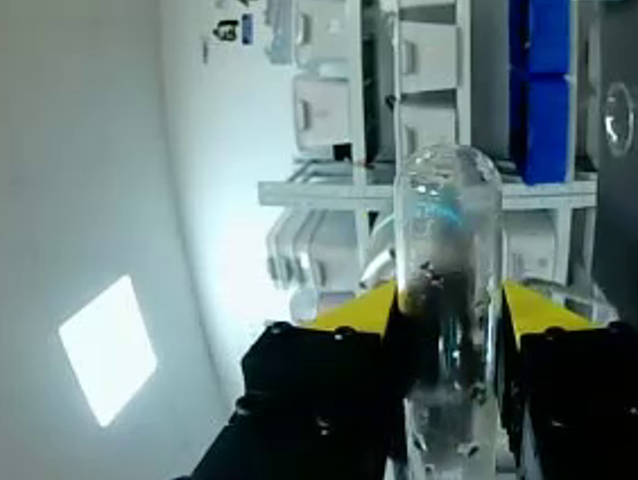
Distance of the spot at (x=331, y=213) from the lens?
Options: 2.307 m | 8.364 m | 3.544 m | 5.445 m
2.307 m

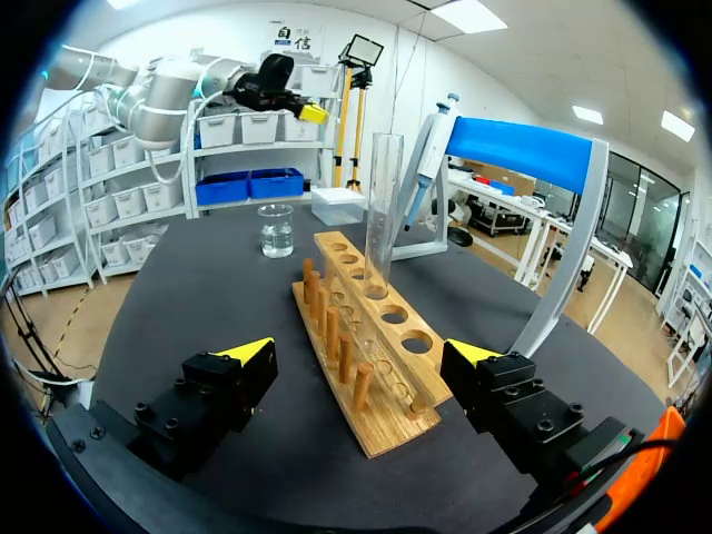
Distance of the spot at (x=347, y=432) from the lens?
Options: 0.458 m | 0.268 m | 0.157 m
0.157 m

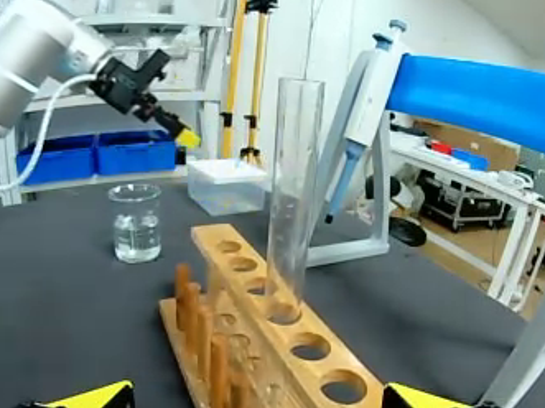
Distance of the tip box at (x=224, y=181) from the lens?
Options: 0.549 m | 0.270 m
0.549 m

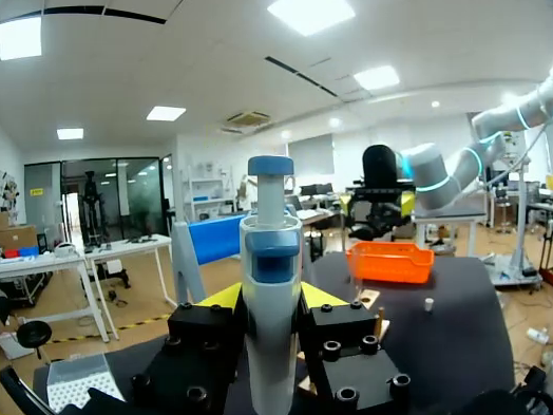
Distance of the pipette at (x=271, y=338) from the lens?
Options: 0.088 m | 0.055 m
0.088 m

